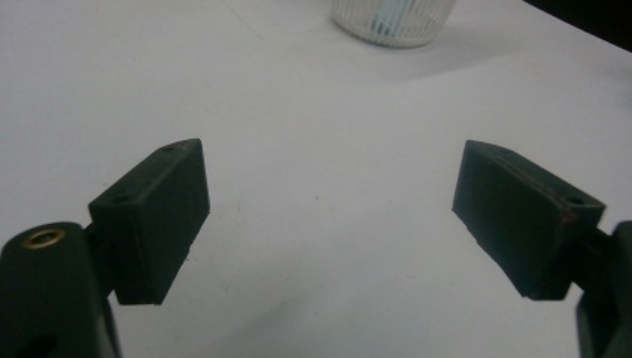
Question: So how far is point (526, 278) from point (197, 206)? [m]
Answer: 0.089m

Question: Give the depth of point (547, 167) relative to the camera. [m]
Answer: 0.244m

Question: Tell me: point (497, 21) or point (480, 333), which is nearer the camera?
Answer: Point (480, 333)

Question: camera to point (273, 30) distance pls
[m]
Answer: 0.302m

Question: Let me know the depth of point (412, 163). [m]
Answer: 0.215m

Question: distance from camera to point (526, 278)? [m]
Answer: 0.077m

